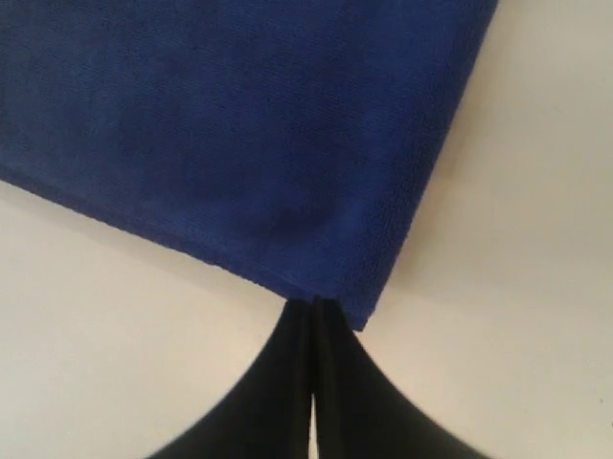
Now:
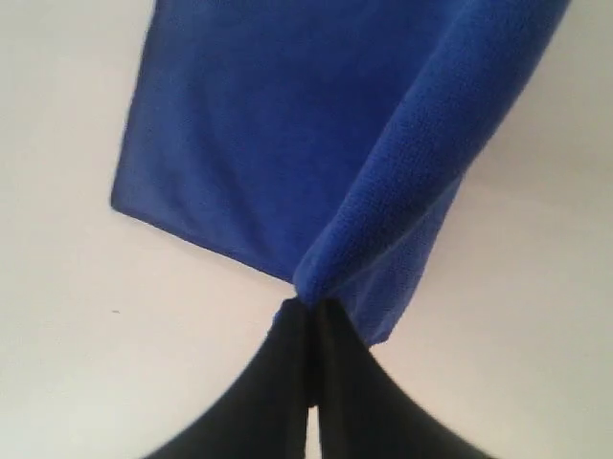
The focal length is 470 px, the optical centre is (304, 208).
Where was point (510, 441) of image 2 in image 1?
out of view
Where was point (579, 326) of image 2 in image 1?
[515, 367]
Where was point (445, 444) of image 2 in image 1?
on the gripper
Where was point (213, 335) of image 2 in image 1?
out of view
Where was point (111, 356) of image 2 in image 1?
out of view
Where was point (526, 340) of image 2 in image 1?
[440, 388]
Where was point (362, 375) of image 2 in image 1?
on the gripper
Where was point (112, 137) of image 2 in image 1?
out of view
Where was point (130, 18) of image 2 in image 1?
out of view
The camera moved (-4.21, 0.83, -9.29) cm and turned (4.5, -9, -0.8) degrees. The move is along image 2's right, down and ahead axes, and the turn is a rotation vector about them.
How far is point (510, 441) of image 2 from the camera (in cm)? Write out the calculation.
Same point in image 1: out of view, so can't triangulate
Estimated depth ≈ 24.3 cm
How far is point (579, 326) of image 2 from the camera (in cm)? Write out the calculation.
Same point in image 1: (515, 367)
Lens distortion: small
Corrected for the turn = (515, 367) rotated by (-4.5, 9, 0.8) degrees = (617, 430)
Parallax in y = 430 − 326 = 104 px
Pixels from centre = 430 − 208 = 222 px
Depth = (focal length × move down − pixels from centre × move ahead) ÷ parallax = (470 × 0.83 − 222 × (-9.29)) ÷ 104 = (390.1 − (-2062.38)) ÷ 104 = 2452.48 ÷ 104 = 23.6 cm
